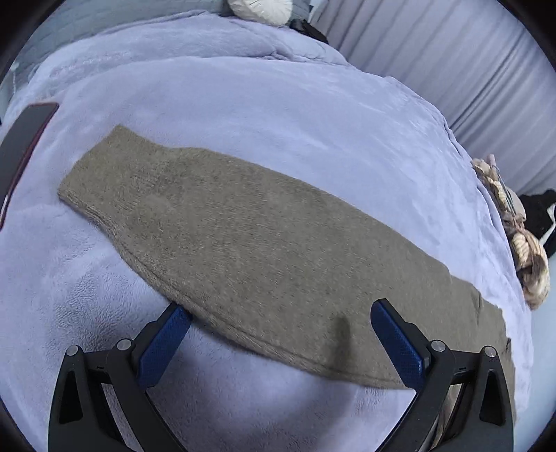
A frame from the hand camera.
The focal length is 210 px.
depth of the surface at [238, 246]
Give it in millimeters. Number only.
114

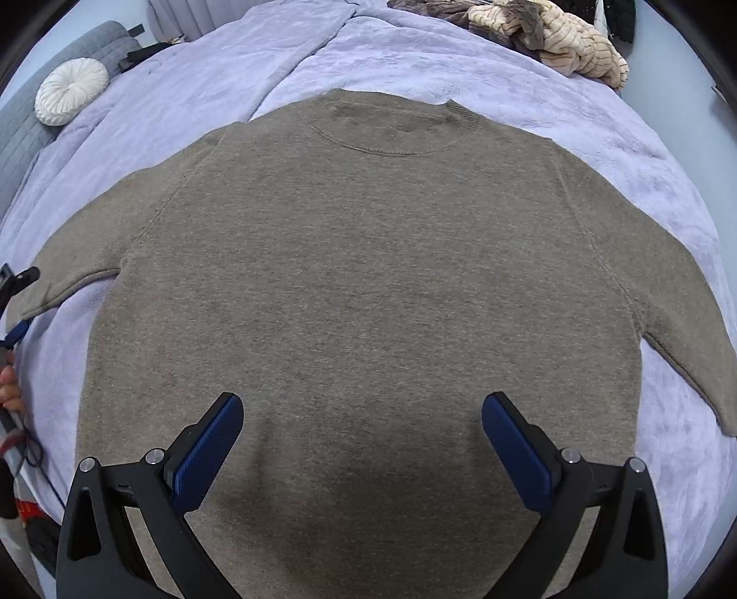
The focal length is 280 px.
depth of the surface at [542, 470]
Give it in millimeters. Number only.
60

